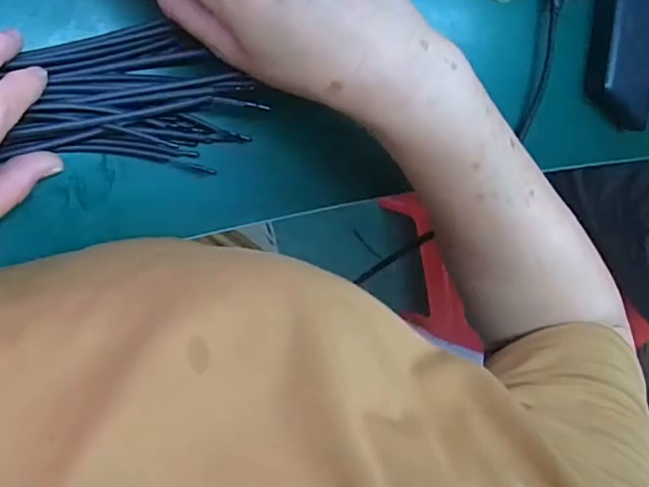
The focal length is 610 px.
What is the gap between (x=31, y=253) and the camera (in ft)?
0.884

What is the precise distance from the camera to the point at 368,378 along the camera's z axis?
0.741 feet

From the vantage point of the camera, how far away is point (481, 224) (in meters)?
0.306

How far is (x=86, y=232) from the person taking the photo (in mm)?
287

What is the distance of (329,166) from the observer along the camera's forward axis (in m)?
0.352

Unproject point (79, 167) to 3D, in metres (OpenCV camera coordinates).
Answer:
(-0.119, -0.041, 0.285)

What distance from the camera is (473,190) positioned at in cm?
29.5

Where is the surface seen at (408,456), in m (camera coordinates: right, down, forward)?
(0.031, 0.069, 0.198)

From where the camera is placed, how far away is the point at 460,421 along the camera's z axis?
9.06 inches

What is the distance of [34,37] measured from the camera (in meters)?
0.262

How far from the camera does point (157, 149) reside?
29.9cm

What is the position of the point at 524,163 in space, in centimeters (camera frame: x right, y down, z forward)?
(10.7, -4.4, 30.8)
